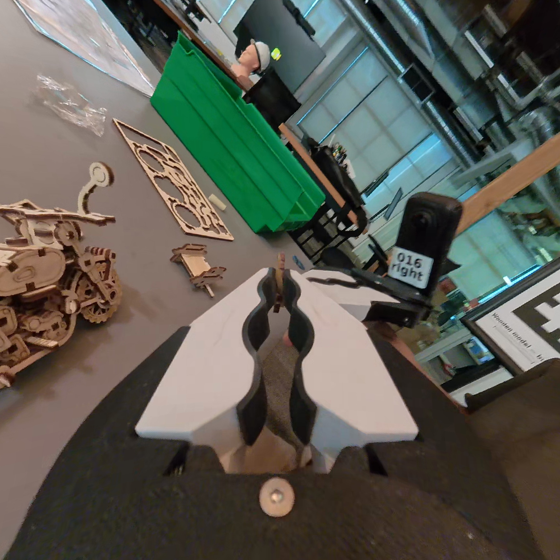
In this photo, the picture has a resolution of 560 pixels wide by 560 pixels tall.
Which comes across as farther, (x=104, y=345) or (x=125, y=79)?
(x=125, y=79)

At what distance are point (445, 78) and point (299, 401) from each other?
5776mm

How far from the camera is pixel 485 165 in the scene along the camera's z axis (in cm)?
419.9

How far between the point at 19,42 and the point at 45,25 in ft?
0.326

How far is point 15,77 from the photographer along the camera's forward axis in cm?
26.3

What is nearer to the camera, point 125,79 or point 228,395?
point 228,395

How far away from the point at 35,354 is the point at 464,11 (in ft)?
17.259

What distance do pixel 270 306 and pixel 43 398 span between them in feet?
0.358

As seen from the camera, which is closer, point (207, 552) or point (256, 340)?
point (207, 552)

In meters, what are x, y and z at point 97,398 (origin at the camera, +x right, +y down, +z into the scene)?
(-0.092, 0.060, 0.144)

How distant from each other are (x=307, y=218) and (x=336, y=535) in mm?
588

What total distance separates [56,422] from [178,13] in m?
2.799

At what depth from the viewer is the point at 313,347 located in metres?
0.086

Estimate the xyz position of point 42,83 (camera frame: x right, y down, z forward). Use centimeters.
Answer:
(-21.3, -17.5, 27.8)

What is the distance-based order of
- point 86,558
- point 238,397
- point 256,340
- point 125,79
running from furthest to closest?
point 125,79
point 256,340
point 238,397
point 86,558

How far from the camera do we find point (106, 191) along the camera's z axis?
0.838 ft

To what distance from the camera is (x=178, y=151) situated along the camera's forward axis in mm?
444

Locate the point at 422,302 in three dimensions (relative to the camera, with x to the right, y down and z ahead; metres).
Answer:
(0.116, 0.019, 0.235)

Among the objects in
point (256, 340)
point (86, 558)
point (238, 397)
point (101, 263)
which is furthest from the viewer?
point (101, 263)

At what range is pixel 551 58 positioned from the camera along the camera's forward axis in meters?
3.264

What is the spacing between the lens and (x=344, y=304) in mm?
182

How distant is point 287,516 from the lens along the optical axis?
46 mm

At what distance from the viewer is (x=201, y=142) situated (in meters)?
0.461
